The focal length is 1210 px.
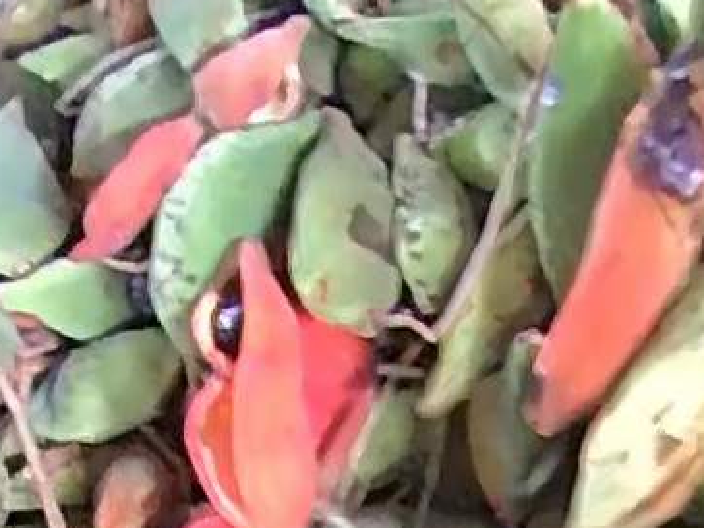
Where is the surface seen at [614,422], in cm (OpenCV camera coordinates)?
(7.3, 4.5, 34.3)

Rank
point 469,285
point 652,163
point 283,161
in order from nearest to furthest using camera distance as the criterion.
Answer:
point 652,163 < point 469,285 < point 283,161

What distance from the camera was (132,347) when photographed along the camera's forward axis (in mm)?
475

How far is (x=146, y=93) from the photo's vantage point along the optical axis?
48.8 cm

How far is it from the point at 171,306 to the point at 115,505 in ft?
0.25

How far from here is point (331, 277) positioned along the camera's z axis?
39.7 centimetres

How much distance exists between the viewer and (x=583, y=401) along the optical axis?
34.8 centimetres

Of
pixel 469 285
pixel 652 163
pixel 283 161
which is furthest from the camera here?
pixel 283 161

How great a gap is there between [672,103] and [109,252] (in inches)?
8.79

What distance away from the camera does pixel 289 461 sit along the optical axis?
38.3cm

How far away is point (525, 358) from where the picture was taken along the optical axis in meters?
0.37

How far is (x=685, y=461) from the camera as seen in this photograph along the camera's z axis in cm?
32.8

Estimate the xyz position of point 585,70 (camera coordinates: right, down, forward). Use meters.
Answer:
(0.067, -0.055, 0.367)

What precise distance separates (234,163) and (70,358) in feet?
0.36

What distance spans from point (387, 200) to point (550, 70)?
7.7 centimetres

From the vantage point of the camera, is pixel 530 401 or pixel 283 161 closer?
pixel 530 401

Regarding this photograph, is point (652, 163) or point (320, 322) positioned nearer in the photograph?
point (652, 163)

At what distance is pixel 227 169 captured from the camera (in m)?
0.44

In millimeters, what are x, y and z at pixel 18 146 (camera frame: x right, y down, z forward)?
(-148, -52, 532)

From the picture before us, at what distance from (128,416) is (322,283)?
11.9 cm

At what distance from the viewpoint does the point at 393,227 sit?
1.346 ft

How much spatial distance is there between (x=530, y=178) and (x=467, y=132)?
0.188 ft
